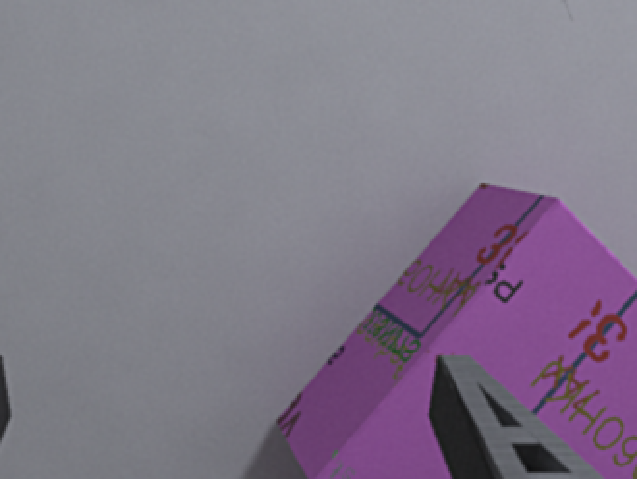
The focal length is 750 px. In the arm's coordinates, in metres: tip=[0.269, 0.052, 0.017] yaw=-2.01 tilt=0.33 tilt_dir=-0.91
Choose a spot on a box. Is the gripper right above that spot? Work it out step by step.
Box: at (578, 379)
Going straight down, the gripper lands at: (178, 285)
Gap right in the image ≈ 0.092 m
Gap up in the image ≈ -0.017 m
Image right, in the arm's axes = (cos(yaw), sin(yaw)) = (cos(-2.01), sin(-2.01)) = (-0.425, -0.905)
Image up, in the arm's axes = (-sin(yaw), cos(yaw)) = (0.905, -0.425)
Move = gap right × image right + gap up × image up = 0.092 × (-0.425, -0.905) + (-0.017) × (0.905, -0.425) = (-0.054, -0.076) m
Goal = tip + move = (0.269, 0.052) + (-0.054, -0.076) = (0.215, -0.024) m
Distance to move = √((-0.054)² + (-0.076)²) = 0.093 m
Lined up (within 0.02 m)? 0.093 ≥ 0.02, so no
